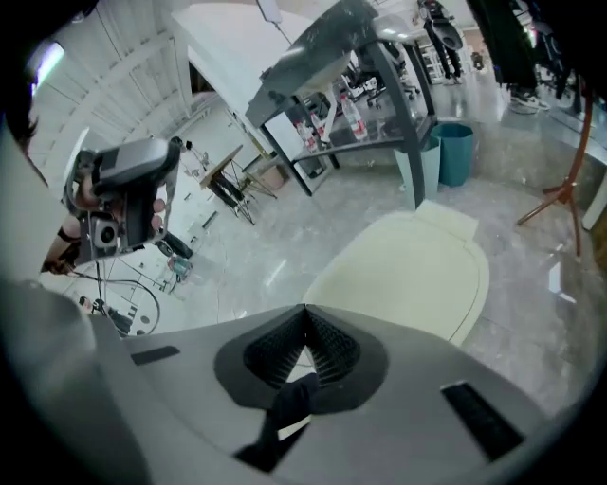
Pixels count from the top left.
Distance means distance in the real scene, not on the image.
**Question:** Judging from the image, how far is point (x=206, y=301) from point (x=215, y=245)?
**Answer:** about 115 centimeters

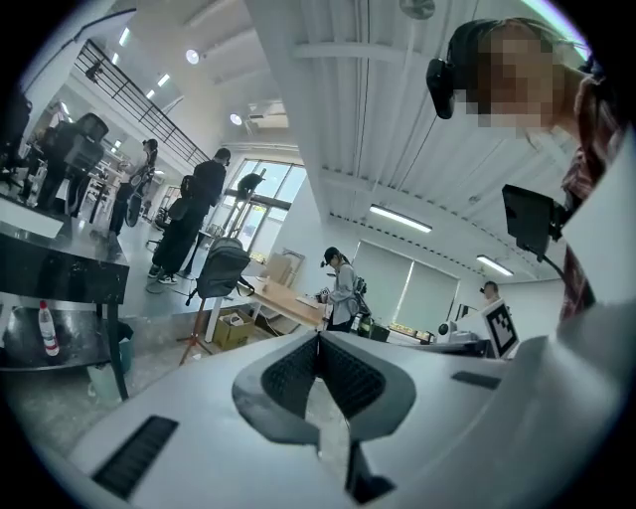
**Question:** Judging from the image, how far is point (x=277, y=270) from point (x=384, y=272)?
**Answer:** about 308 centimeters

